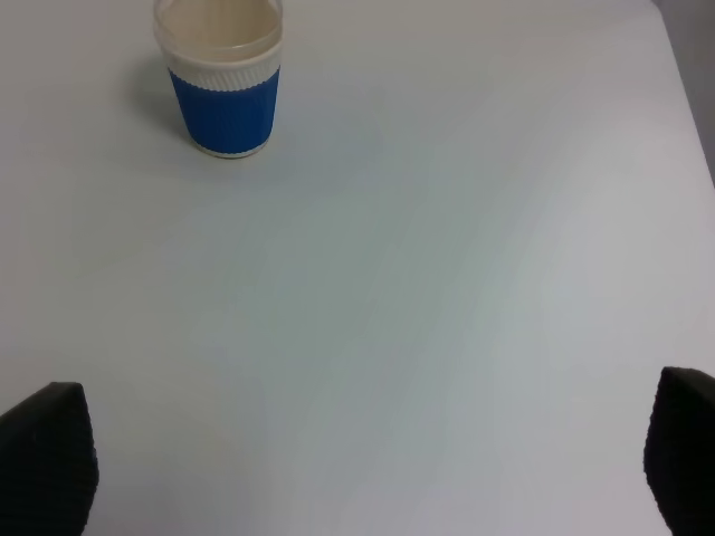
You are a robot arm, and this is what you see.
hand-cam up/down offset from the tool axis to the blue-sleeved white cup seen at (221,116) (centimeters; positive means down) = -1
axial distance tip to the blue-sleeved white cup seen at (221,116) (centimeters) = 25
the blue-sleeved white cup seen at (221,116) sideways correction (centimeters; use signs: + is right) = -6
